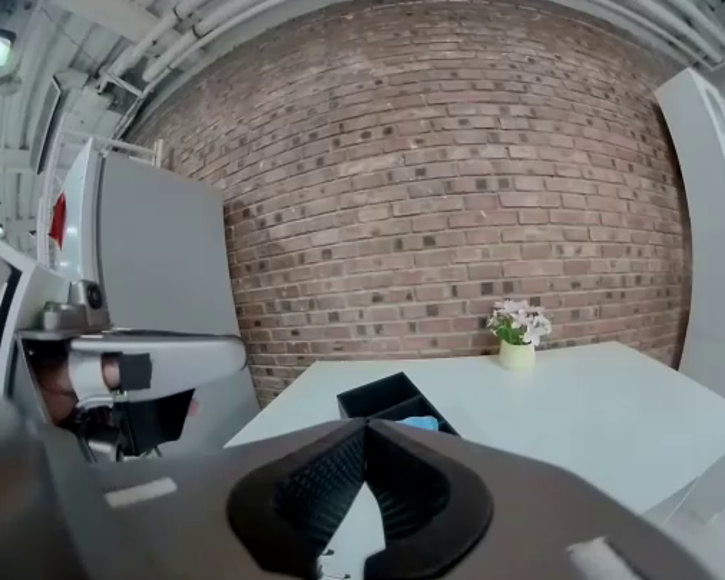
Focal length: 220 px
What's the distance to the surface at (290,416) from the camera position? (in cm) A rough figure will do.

45

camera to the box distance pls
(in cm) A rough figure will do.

35

